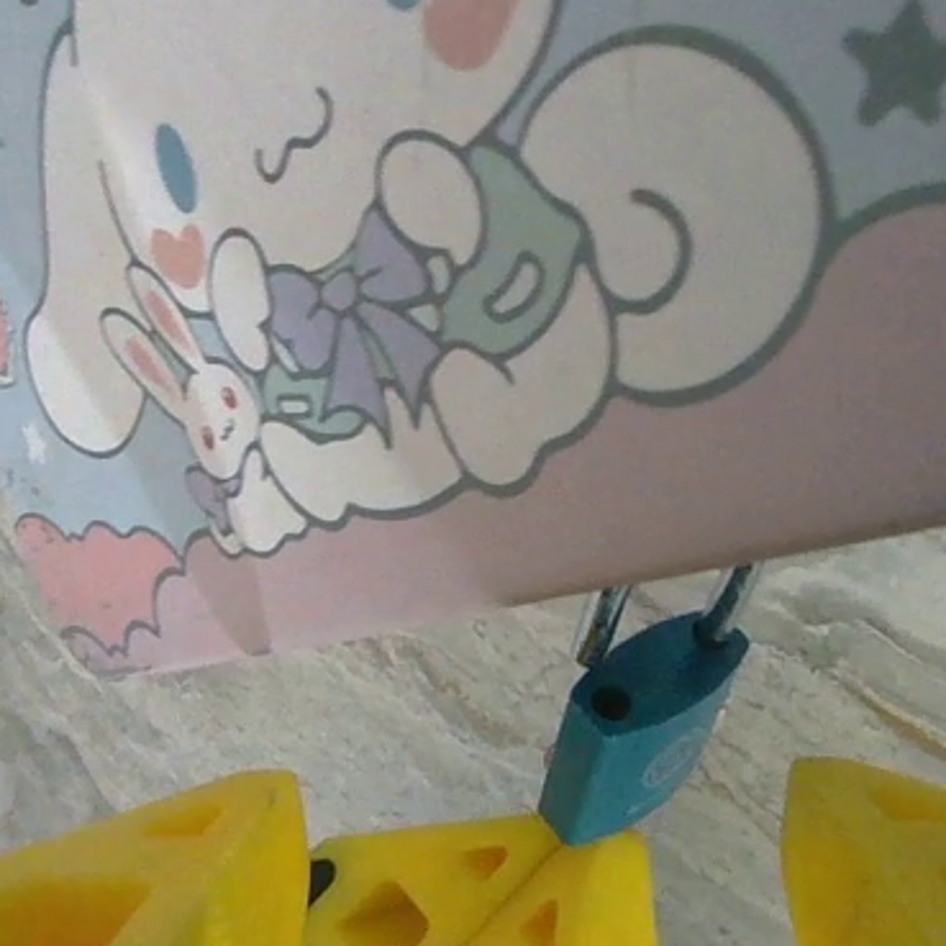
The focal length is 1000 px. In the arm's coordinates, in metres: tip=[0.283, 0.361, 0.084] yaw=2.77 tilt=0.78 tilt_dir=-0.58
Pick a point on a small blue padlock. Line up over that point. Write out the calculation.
Small blue padlock: pixel (642, 711)
Going straight down, the gripper lands at: (704, 705)
Error right in the image ~ -0.005 m
Error up in the image ~ 0.000 m
Image right, in the arm's axes = (cos(yaw), sin(yaw)) = (cos(2.77), sin(2.77)) = (-0.932, 0.363)
Image up, in the arm's axes = (-sin(yaw), cos(yaw)) = (-0.363, -0.932)
Move = error right * image right + error up * image up = -0.005 * (-0.932, 0.363) + 0.000 * (-0.363, -0.932) = (0.005, -0.002) m
Target = tip + move = (0.283, 0.361) + (0.005, -0.002) = (0.288, 0.359) m
Distance to move = sqrt(0.005**2 + (-0.002)**2) = 0.005 m
Already lined up (within 0.02 m)? 0.005 < 0.02, so yes
